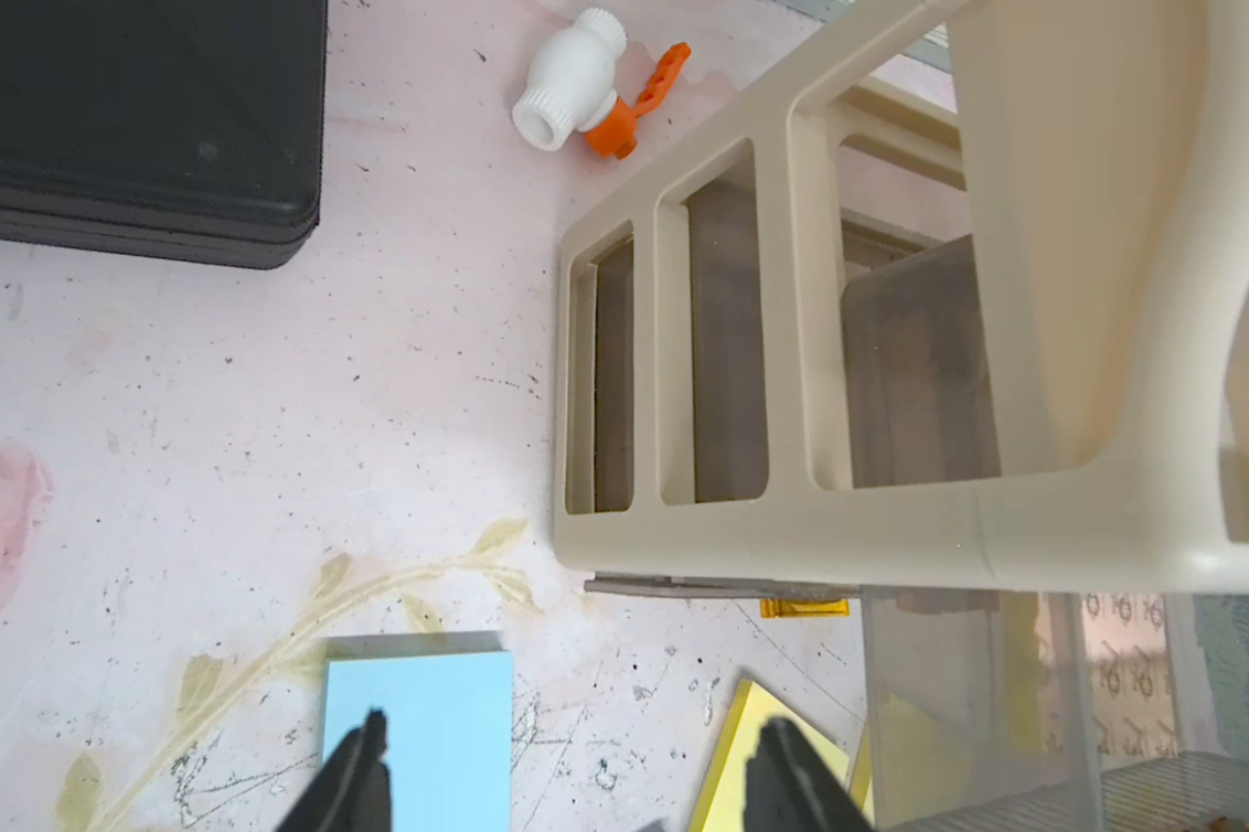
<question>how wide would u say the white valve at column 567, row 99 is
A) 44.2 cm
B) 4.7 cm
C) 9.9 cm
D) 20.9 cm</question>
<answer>B) 4.7 cm</answer>
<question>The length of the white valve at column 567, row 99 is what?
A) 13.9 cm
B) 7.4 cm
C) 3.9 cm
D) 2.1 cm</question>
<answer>B) 7.4 cm</answer>
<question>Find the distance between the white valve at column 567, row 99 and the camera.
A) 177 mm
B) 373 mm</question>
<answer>B) 373 mm</answer>
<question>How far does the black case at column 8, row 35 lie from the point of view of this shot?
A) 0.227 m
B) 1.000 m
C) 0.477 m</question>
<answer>A) 0.227 m</answer>
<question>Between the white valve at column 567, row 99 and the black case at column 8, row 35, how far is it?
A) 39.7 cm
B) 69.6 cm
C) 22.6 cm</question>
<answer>C) 22.6 cm</answer>
